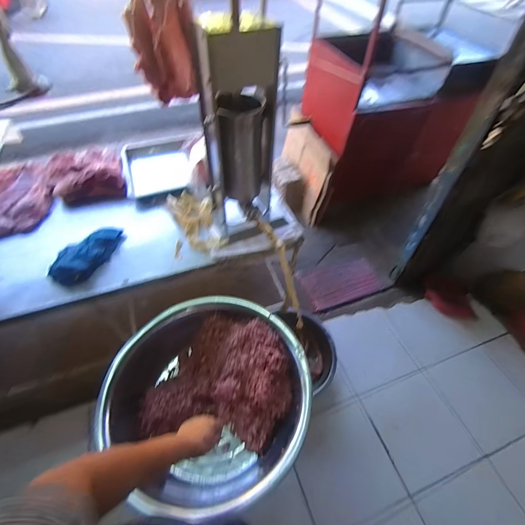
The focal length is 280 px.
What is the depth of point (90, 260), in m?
0.965
